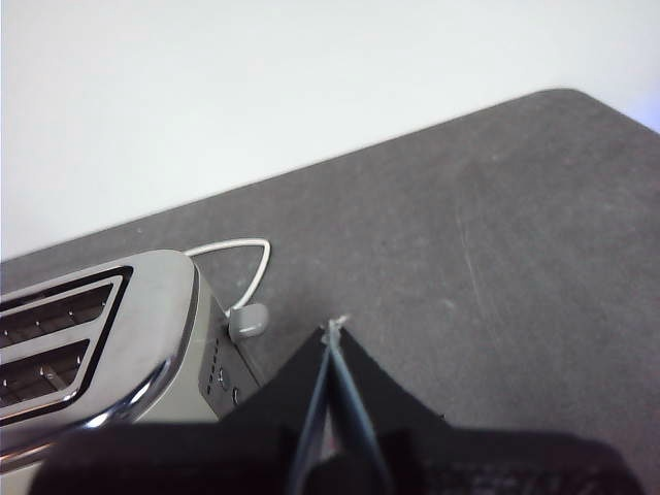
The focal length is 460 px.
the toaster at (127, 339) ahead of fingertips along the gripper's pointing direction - 11cm.
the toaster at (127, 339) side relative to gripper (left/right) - Left.
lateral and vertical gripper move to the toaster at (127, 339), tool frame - 12cm left; 7cm down.
